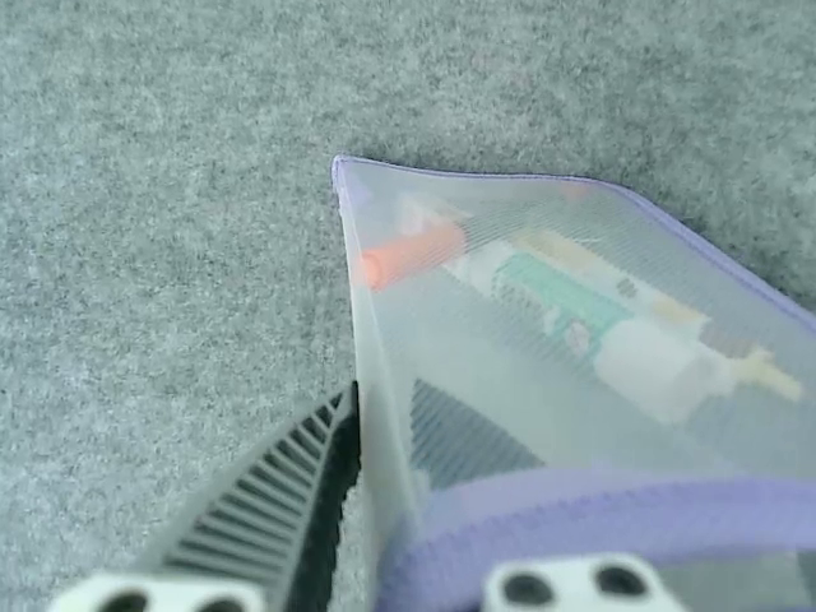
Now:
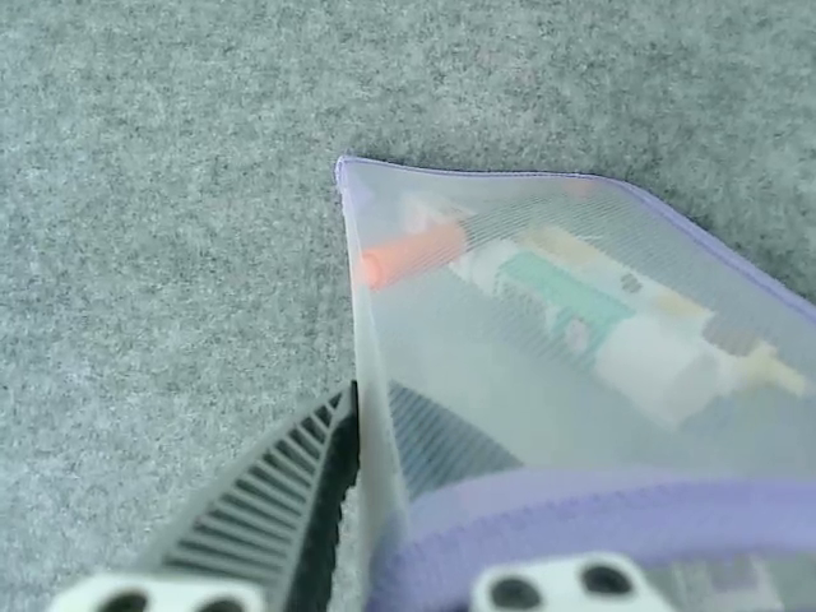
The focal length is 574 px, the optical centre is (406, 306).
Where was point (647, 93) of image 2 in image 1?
[640, 97]
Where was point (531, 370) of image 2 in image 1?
[526, 371]
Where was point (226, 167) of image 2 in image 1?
[223, 171]
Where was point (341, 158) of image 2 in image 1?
[337, 157]
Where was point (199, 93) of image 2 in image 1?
[197, 98]
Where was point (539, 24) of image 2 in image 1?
[534, 29]
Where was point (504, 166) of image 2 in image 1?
[499, 168]
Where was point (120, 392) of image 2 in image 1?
[118, 395]
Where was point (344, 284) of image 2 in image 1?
[341, 287]
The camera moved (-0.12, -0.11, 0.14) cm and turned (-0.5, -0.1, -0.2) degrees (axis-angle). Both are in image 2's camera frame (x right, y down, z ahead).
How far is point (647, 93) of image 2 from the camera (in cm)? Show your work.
In image 1: (640, 97)
Lens distortion: small
With the camera's turn undone = (640, 97) rotated by (0.5, 0.1, 0.2) degrees = (643, 92)
Parallax in x = 643 - 647 = -4 px, too small to triangulate
Depth by eye ~ 26.7 cm
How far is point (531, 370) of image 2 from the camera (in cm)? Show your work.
In image 1: (526, 371)
Lens distortion: small
With the camera's turn undone = (526, 371) rotated by (0.5, 0.1, 0.2) degrees = (527, 366)
Parallax in x = 527 - 531 = -4 px, too small to triangulate
Depth by eye ~ 19.5 cm
